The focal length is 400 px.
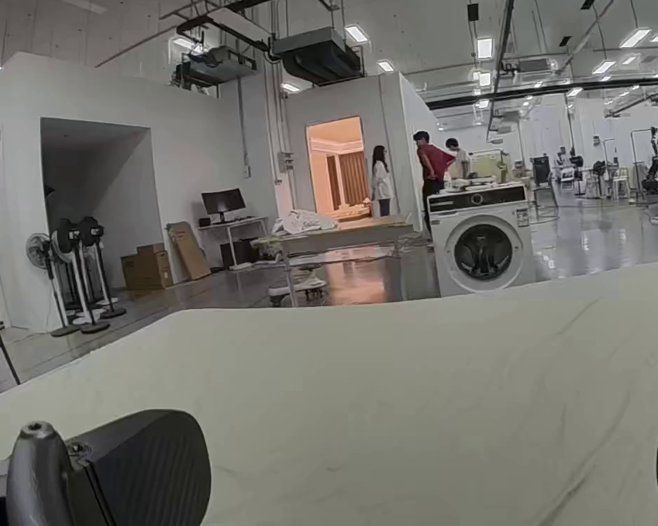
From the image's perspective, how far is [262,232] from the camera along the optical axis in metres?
7.508

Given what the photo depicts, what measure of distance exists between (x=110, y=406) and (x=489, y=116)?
8.335m

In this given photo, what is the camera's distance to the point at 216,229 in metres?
6.874

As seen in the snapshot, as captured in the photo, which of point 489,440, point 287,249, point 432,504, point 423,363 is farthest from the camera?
point 287,249

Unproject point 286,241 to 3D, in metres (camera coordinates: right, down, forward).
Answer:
(-0.277, -0.131, 2.599)

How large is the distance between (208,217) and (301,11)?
4.874 m

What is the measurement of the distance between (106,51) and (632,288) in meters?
10.209

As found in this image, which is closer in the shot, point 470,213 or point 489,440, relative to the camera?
point 489,440

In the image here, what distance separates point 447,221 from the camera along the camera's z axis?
2.281 metres

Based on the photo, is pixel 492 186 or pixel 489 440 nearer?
pixel 489 440

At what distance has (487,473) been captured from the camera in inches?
17.30

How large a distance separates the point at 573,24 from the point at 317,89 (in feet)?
19.573

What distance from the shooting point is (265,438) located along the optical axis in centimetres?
64.0

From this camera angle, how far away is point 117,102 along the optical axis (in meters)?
5.069

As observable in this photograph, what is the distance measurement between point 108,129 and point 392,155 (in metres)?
4.887

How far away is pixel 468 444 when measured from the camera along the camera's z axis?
1.665 feet

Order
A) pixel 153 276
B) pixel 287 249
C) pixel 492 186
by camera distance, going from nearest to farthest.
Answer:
pixel 492 186 → pixel 287 249 → pixel 153 276

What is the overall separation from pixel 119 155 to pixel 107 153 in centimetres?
31.5

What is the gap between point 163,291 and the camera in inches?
219.45

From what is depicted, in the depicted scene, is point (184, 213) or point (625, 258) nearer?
point (625, 258)

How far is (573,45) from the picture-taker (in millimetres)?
6681

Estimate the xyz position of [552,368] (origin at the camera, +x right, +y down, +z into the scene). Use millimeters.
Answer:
(387, 202, 626)

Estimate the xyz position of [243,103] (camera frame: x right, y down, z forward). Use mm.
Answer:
(-1754, -2944, 7259)
